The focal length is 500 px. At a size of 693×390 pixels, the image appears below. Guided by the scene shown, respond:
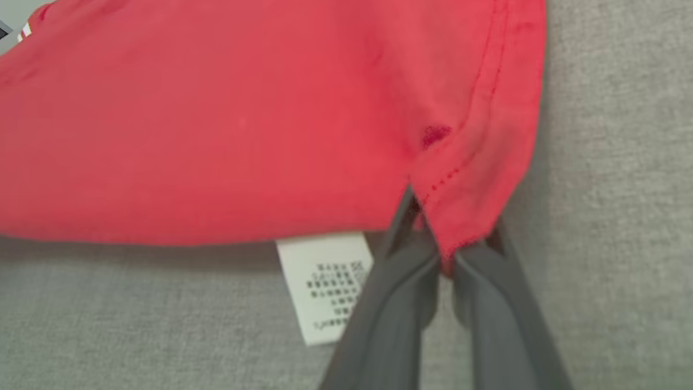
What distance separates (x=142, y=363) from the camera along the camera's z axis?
17.1 centimetres

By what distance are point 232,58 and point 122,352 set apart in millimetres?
112

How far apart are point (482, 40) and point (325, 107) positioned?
0.182 feet

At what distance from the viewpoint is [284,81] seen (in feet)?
0.599

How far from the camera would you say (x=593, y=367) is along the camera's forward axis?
0.320ft

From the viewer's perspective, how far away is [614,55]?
12.4cm

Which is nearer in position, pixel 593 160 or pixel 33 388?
pixel 593 160

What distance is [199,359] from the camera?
15.8cm

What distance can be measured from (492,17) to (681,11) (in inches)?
2.14

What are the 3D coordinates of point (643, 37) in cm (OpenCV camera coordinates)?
(8.2, -4.4, 12.2)

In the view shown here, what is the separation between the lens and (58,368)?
19.3 centimetres

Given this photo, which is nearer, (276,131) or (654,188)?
(654,188)

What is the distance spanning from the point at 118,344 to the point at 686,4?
0.675 feet

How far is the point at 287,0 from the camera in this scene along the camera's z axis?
20.8 centimetres

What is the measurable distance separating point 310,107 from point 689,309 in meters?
0.124

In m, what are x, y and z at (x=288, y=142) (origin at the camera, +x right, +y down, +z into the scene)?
(-0.018, -0.017, 0.164)

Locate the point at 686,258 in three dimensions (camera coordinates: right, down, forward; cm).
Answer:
(7.3, 1.4, 9.5)

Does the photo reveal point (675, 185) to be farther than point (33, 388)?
No

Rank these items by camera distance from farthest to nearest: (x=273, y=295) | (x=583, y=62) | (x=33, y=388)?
(x=33, y=388) > (x=273, y=295) > (x=583, y=62)

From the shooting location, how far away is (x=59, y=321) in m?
0.205

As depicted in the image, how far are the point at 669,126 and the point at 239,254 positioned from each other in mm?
132

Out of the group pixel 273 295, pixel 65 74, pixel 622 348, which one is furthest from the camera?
pixel 65 74

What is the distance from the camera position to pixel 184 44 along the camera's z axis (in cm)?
23.4
